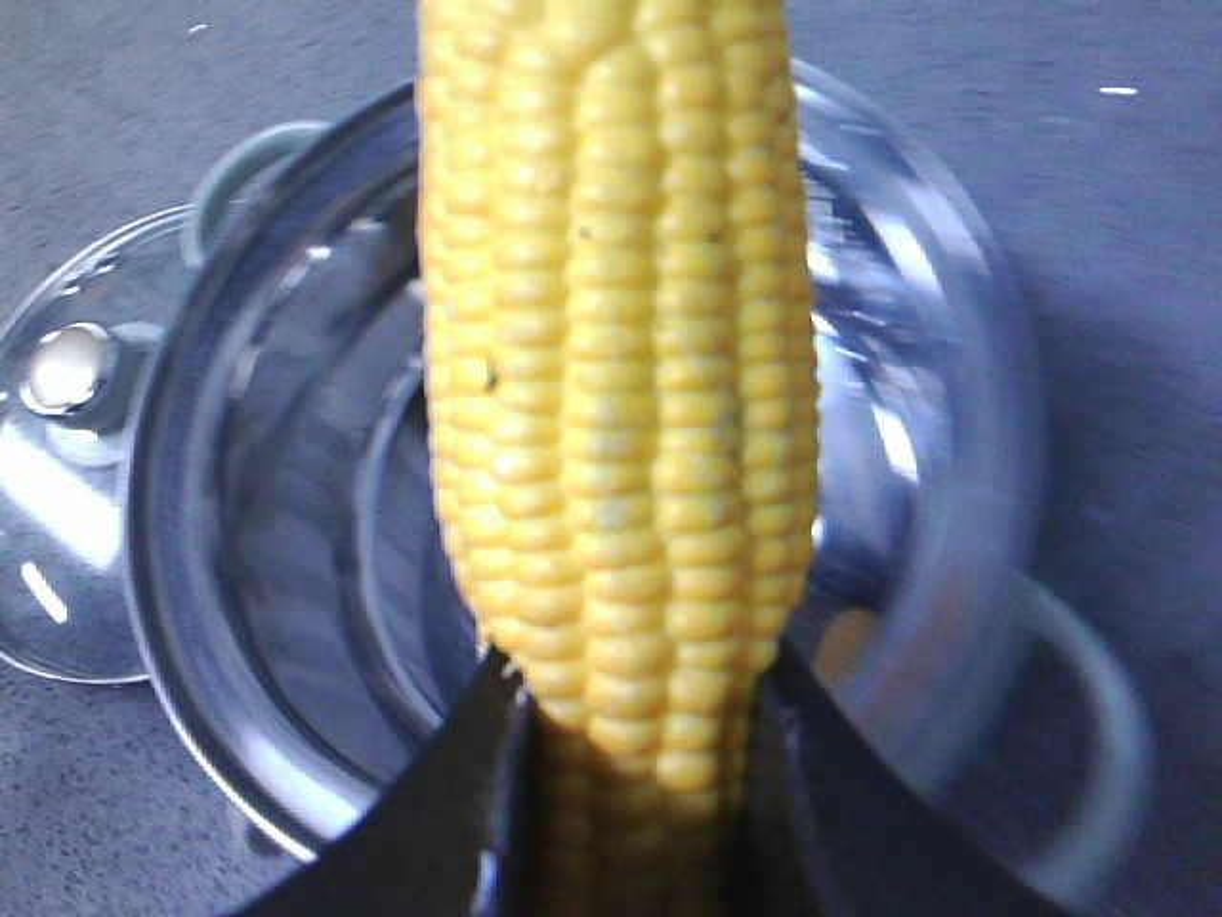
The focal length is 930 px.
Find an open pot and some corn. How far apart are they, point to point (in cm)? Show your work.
Open pot: pixel (306, 478), depth ≈ 30.1 cm
Corn: pixel (615, 384), depth ≈ 8.9 cm
Offset across the image ≈ 10.2 cm
Depth offset = 30.1 − 8.9 = 21.2 cm
Distance = √(offset across the image² + depth offset²) = √(10.2² + 21.2²) = 23.5 cm
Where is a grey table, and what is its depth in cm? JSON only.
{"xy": [115, 115], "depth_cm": 53.6}
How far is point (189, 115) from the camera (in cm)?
52.1
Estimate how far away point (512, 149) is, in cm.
9.3
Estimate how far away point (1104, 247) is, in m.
0.364
